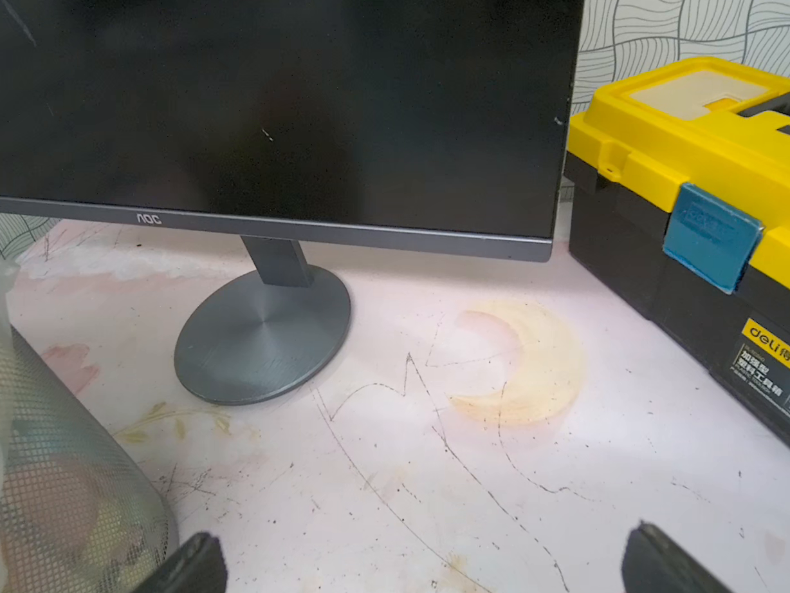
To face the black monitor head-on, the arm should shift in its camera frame up.
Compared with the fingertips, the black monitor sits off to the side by 8.1 centimeters left.
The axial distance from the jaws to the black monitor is 20.9 centimeters.
